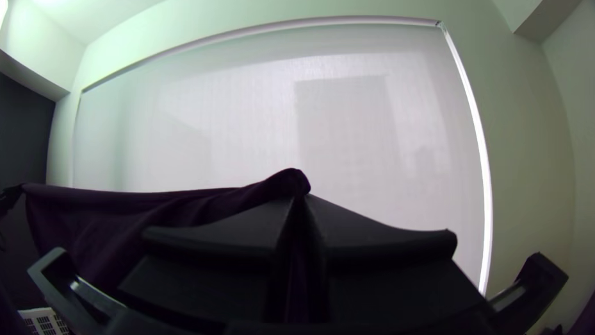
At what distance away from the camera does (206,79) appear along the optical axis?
67.6 cm

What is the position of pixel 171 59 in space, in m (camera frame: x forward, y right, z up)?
(0.704, -0.517, 0.419)

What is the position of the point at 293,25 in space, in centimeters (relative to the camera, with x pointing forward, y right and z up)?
(66.4, -1.8, 49.8)

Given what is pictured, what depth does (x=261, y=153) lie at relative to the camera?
631 millimetres

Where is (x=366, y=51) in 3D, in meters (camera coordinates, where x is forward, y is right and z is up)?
(0.633, 0.230, 0.382)

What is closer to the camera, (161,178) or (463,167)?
(463,167)

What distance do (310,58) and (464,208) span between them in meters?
0.712

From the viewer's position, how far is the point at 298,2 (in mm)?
693

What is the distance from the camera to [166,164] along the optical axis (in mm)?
658

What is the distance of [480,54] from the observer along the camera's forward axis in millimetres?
605

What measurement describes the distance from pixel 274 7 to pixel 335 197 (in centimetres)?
74.4

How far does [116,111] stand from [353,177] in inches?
39.41

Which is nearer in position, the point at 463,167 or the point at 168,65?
the point at 463,167

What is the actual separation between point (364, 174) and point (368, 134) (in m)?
0.116

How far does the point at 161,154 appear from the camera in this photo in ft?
2.178

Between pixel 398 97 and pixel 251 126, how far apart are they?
0.463 m

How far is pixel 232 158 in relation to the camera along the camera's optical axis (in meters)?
0.638

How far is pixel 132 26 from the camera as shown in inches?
30.08

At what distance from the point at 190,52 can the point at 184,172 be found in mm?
463

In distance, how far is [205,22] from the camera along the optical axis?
714 mm

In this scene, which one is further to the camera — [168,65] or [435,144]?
[168,65]
